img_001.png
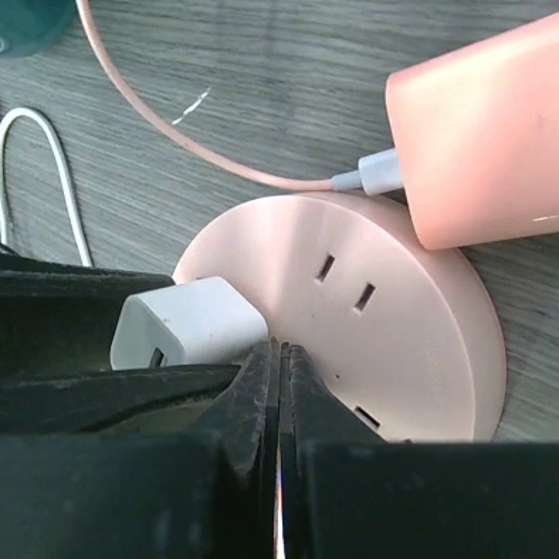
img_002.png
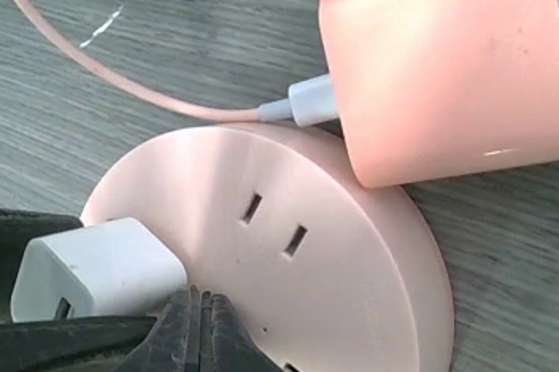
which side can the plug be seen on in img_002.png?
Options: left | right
left
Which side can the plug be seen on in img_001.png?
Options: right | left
left
